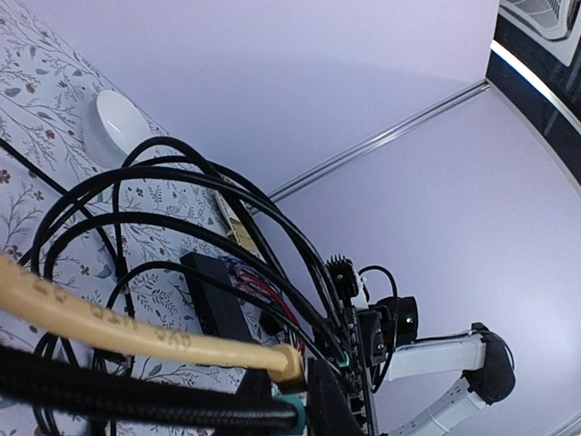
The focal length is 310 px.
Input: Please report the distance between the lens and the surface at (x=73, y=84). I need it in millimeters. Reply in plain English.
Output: Depth: 373mm.
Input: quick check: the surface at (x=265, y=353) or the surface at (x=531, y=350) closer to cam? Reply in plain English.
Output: The surface at (x=265, y=353) is closest.
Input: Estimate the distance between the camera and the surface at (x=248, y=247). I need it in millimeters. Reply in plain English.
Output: The camera is 706mm from the surface at (x=248, y=247).
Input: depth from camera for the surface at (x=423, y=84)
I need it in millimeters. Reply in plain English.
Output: 814mm, roughly.
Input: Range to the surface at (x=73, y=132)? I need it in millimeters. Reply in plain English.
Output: Depth: 342mm.
